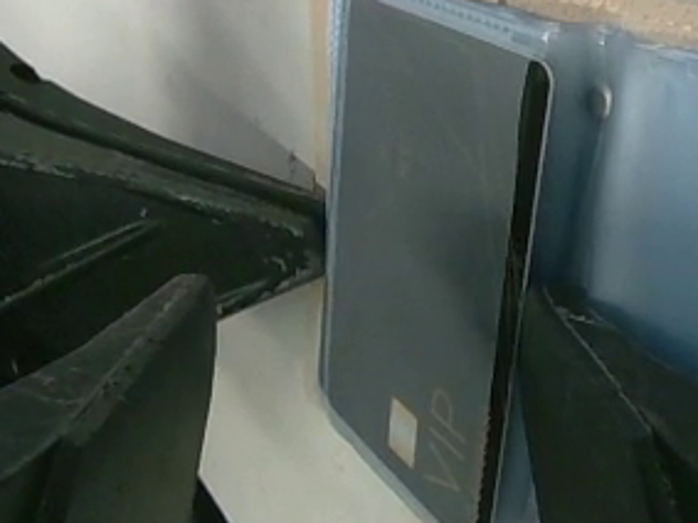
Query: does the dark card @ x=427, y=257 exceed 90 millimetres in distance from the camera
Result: Yes.
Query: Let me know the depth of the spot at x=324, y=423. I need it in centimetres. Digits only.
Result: 23
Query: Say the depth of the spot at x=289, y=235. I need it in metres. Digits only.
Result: 0.20
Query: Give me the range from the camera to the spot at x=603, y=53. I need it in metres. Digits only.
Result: 0.13
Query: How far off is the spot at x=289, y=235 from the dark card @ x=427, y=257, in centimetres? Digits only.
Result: 4
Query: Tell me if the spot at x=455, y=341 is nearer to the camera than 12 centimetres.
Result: No.
